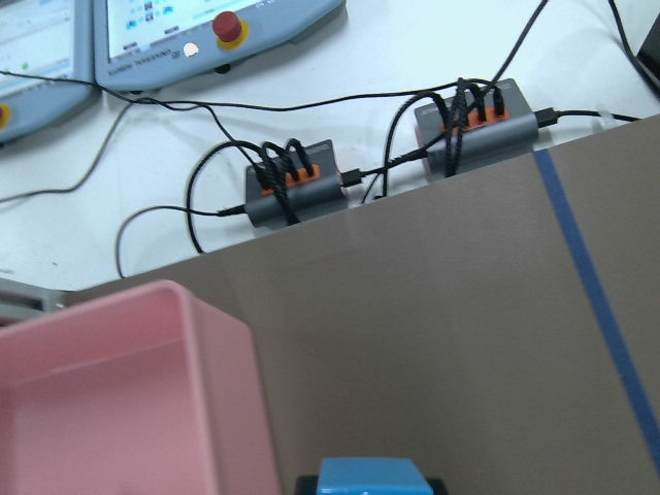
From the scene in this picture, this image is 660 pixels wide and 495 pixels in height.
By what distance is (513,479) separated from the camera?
27.3cm

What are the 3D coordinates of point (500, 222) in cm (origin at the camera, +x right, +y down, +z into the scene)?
(11.1, -1.6, 31.3)

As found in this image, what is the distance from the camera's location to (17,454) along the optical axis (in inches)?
13.97

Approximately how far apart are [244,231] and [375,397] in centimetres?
23.7

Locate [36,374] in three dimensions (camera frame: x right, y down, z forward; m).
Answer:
(-0.226, 0.099, 0.364)

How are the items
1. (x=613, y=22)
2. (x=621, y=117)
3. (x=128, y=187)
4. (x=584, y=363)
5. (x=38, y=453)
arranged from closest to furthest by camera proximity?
1. (x=584, y=363)
2. (x=38, y=453)
3. (x=621, y=117)
4. (x=613, y=22)
5. (x=128, y=187)

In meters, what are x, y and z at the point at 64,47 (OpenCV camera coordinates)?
(-0.320, -0.238, 0.571)

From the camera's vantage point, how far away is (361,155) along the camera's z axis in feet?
1.537

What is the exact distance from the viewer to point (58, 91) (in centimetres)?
55.5

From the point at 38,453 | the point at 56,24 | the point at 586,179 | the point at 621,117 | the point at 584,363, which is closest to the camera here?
the point at 584,363

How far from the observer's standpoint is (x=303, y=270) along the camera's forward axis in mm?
338

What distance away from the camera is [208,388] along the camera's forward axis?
23.6cm

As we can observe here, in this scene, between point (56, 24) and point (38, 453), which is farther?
point (56, 24)

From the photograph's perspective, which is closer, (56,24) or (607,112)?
(607,112)

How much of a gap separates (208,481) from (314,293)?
0.145 meters

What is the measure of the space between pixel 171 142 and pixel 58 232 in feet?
0.544

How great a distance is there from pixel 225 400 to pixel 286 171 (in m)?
0.245

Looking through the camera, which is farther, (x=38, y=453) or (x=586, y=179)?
(x=38, y=453)

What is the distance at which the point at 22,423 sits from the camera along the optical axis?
361 mm

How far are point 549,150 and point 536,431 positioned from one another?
178mm

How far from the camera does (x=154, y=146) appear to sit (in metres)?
0.541

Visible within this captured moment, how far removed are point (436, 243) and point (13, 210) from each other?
0.516 m

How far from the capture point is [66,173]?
56.3 cm
